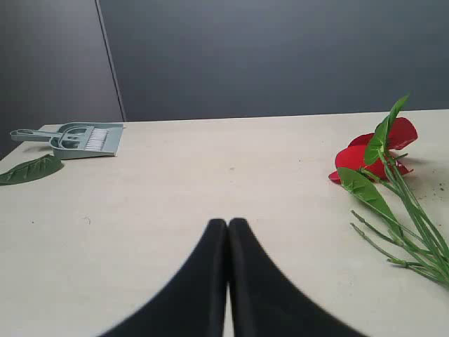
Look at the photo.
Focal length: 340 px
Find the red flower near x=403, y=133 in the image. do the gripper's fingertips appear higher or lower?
In the image, the gripper's fingertips appear lower than the red flower near x=403, y=133.
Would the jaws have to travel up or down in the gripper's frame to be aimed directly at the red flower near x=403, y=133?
In the end effector's frame, the vertical direction toward the red flower near x=403, y=133 is down.
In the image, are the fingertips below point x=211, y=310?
No.
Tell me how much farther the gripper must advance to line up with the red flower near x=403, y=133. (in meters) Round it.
0.35 m more.
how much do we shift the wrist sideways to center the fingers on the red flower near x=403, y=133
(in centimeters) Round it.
Roughly 24 cm to the right for the red flower near x=403, y=133.
